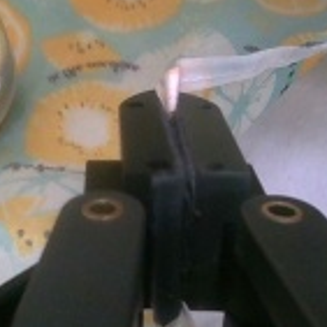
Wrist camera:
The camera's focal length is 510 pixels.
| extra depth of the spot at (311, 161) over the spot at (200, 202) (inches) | 4.3 |
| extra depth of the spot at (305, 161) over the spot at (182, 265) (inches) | 4.2 |
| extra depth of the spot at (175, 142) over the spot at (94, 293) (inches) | 1.5 |
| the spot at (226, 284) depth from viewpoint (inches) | 3.6 |
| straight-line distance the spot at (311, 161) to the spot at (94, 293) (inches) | 6.0 |
